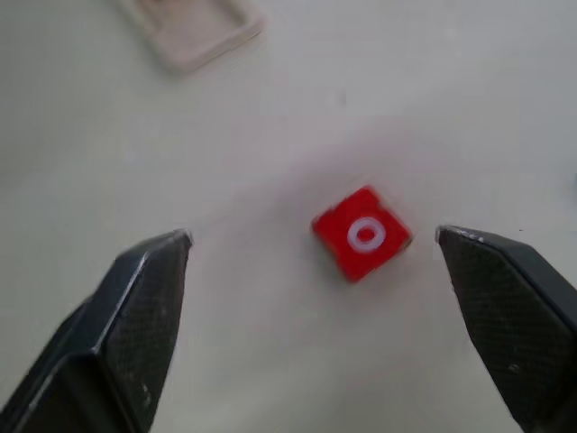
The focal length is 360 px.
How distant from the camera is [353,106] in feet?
0.579

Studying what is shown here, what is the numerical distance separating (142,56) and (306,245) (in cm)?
15.5

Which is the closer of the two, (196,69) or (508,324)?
(508,324)

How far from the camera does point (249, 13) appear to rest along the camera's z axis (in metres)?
0.212

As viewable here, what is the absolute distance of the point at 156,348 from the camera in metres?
0.073

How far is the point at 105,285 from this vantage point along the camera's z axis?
67mm

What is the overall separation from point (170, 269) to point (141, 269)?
0.043 ft

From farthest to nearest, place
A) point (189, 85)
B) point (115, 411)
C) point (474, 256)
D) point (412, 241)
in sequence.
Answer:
point (189, 85), point (412, 241), point (474, 256), point (115, 411)

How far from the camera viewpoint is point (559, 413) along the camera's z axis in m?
0.061

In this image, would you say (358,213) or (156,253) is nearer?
(156,253)

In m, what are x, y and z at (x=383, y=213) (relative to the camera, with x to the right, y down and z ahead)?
(0.041, -0.001, 0.148)

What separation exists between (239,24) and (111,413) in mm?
210

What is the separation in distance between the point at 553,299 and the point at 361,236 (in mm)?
86

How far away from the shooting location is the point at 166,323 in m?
0.080

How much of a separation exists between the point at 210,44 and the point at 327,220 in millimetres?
131

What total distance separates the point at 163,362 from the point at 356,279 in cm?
8.3

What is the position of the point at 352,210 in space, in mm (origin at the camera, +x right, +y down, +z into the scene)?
(29, -2, 151)

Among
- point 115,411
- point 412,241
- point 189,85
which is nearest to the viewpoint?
point 115,411

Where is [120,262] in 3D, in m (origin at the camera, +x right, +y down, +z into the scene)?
(-0.034, 0.009, 0.073)

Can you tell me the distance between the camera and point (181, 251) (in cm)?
9.1

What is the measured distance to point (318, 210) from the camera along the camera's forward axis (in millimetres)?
157

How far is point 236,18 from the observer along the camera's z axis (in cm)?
21.2

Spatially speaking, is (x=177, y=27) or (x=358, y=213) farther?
(x=177, y=27)
